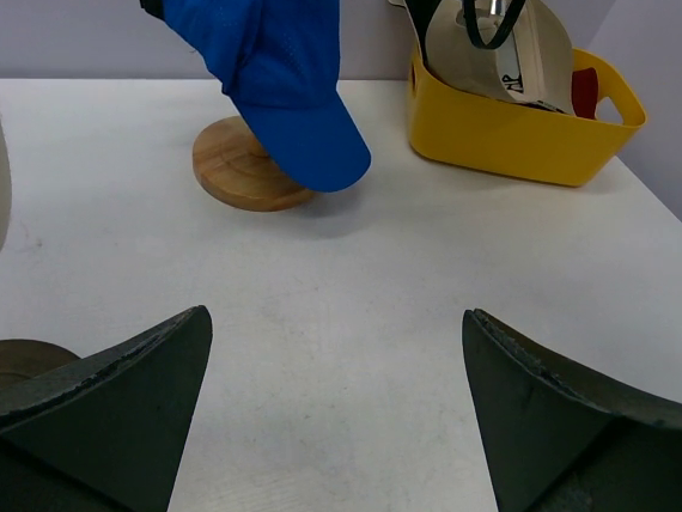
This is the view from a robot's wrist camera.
> Which is the more faraway one, point 317,244 or point 165,53?
point 165,53
> Tell me the distance from the camera to point 677,233. Measure in metres.
0.646m
> is the camera less than 1m away from point 525,150
yes
